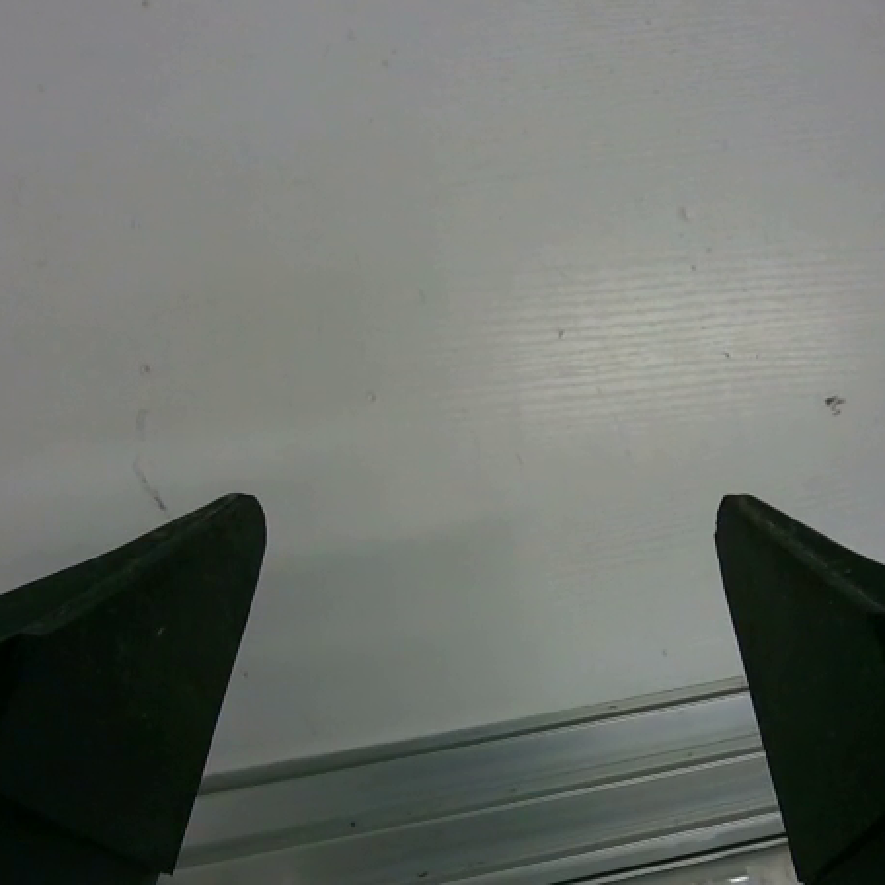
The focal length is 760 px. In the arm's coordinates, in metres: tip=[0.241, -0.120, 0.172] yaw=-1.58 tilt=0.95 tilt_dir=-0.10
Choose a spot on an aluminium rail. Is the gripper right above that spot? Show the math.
Aluminium rail: at (513, 788)
Spot straight below the gripper: (458, 489)
Offset right in the image ≈ 0.023 m
Offset up in the image ≈ -0.130 m
Image right, in the arm's axes = (cos(yaw), sin(yaw)) = (cos(-1.58), sin(-1.58)) = (-0.009, -1.000)
Image up, in the arm's axes = (-sin(yaw), cos(yaw)) = (1.000, -0.009)
Move = offset right · image right + offset up · image up = 0.023 · (-0.009, -1.000) + (-0.130) · (1.000, -0.009) = (-0.130, -0.022) m
Target = tip + move = (0.241, -0.120) + (-0.130, -0.022) = (0.111, -0.142) m
Length of the move = √((-0.130)² + (-0.022)²) = 0.132 m
Lined up (within 0.02 m)? 0.132 ≥ 0.02, so no
